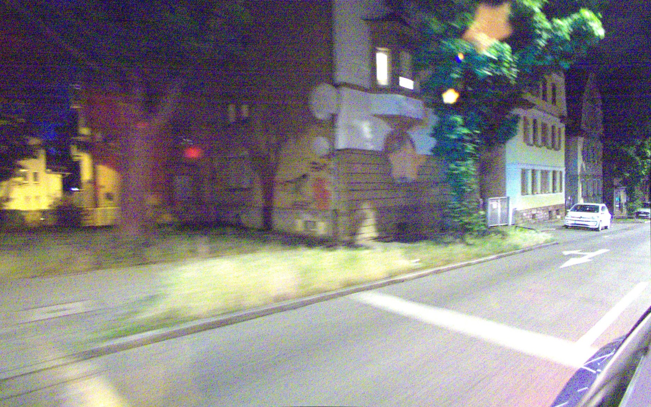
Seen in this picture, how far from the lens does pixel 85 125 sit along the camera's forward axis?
60.6 ft

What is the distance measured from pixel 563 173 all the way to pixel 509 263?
2163 cm

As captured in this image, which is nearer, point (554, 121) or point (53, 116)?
point (53, 116)

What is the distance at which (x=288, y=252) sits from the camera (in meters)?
8.55

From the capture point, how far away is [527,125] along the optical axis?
66.4ft

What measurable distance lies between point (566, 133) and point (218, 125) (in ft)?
92.8

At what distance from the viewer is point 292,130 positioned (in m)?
12.9

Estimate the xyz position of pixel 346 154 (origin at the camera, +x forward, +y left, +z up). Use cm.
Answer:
(1066, -80, 136)

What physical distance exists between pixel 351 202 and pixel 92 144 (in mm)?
13306

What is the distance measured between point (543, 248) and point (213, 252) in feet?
33.3

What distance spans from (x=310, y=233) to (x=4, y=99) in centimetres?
1578

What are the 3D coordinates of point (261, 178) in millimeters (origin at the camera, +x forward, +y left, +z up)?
(14795, 2624, 912)

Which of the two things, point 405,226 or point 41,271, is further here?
point 405,226

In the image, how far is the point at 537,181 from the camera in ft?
69.9

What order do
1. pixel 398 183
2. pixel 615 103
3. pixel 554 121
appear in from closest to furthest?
pixel 398 183 < pixel 554 121 < pixel 615 103

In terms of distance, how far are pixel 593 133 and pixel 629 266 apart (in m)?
29.7

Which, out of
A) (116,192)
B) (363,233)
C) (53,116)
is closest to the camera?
(116,192)

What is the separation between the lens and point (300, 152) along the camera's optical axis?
41.1 ft

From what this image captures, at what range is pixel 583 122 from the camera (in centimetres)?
2792

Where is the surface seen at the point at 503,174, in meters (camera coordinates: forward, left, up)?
(20.32, -11.03, 1.44)

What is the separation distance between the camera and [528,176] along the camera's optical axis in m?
20.3

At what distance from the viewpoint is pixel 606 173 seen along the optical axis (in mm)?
38445

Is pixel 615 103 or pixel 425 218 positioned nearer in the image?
pixel 425 218
